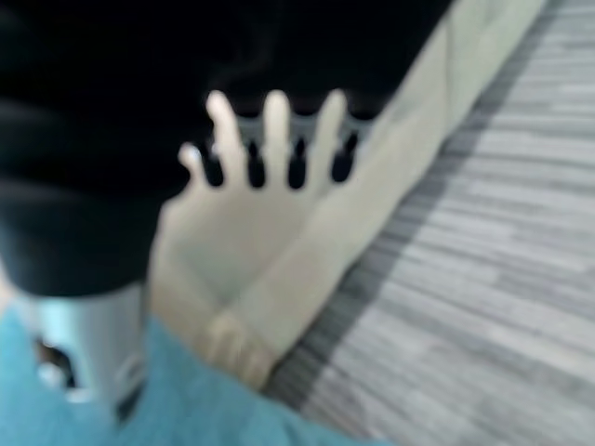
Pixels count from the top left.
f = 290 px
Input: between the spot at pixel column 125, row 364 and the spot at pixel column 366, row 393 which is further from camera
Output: The spot at pixel column 366, row 393
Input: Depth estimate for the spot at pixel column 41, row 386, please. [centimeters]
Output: Around 15.5 centimetres
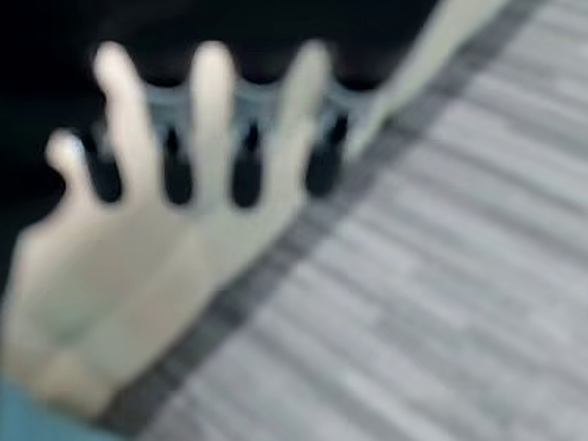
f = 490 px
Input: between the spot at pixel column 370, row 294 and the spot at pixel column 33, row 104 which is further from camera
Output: The spot at pixel column 370, row 294
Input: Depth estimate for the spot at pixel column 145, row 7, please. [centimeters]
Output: Around 6.6 centimetres
